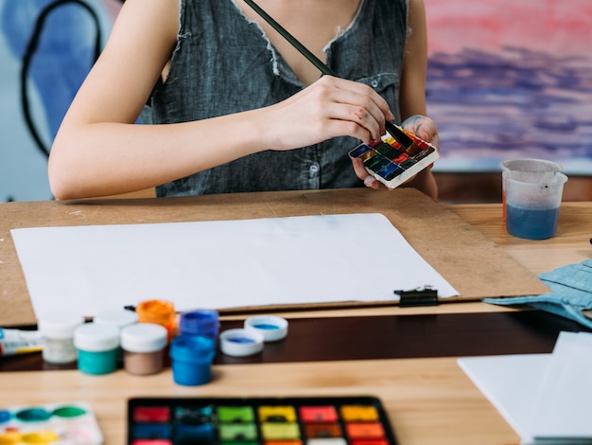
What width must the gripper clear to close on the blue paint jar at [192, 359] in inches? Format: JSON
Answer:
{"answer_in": 1.4}
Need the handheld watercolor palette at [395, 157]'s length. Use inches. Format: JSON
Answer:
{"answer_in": 4.1}
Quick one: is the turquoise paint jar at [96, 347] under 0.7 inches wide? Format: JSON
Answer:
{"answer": false}
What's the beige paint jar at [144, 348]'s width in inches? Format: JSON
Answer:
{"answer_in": 1.4}
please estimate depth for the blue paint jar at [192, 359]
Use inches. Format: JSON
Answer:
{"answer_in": 41.0}
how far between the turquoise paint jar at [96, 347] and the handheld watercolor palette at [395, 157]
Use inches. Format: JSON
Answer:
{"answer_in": 21.8}
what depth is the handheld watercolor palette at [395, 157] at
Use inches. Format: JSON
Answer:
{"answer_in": 58.7}
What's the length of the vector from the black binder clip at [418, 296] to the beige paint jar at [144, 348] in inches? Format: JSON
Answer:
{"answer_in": 12.1}
